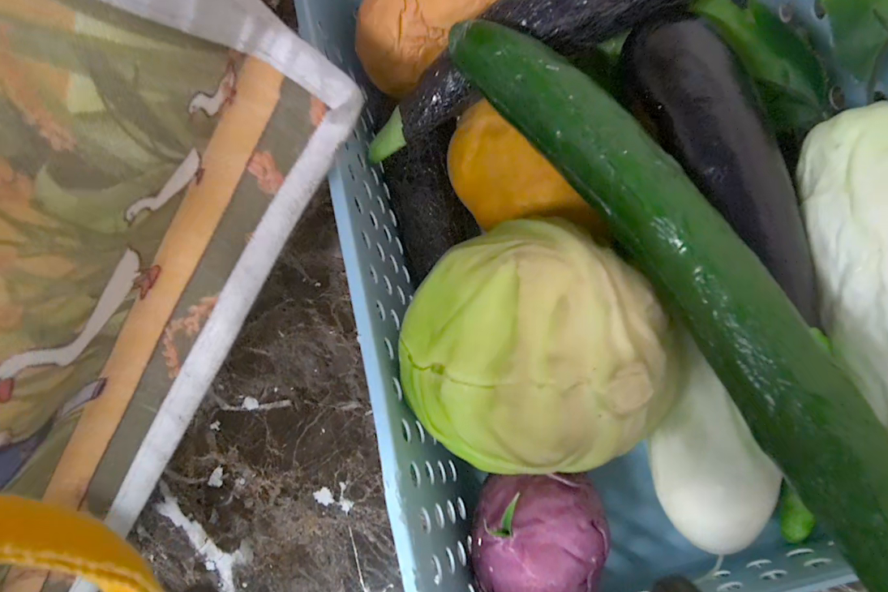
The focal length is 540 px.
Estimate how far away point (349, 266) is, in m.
0.20
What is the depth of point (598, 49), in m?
0.23
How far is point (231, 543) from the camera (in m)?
0.28
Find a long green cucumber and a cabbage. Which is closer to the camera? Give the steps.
Long green cucumber: pixel (808, 416), depth ~ 14.0 cm
Cabbage: pixel (538, 369), depth ~ 16.2 cm
Compare the depths: 14.0 < 16.2
Closer to the camera: long green cucumber
